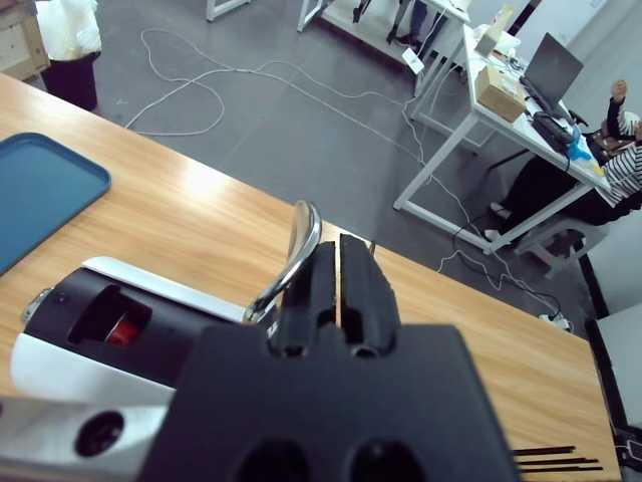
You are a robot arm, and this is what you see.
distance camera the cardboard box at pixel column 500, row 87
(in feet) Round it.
4
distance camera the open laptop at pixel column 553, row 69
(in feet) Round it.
5
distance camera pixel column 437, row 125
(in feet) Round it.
9
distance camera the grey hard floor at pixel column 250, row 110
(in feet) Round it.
6
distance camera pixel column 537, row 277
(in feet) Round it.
7
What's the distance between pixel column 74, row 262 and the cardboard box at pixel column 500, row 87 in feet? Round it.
5
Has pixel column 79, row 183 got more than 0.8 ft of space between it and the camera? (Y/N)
Y
